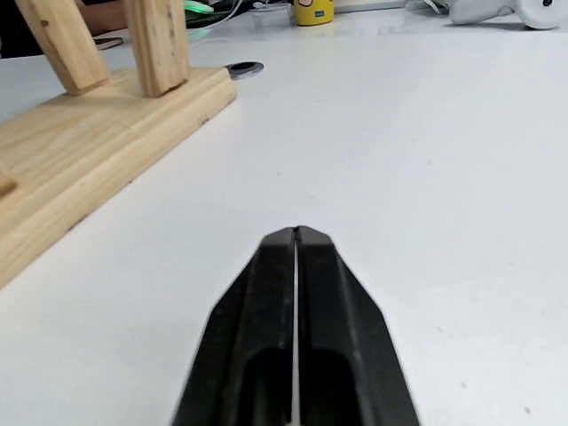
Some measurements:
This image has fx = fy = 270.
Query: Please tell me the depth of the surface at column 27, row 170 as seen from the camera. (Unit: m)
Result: Around 0.147 metres.
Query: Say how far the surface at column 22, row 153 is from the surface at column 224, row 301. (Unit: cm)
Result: ~18.6 centimetres
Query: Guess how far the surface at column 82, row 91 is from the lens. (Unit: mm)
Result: Maybe 235 millimetres.
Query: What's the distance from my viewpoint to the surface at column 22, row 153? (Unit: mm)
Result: Looks like 163 millimetres.
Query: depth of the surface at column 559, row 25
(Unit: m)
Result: I'd say 0.301 metres.
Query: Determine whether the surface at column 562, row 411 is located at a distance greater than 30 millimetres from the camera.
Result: yep
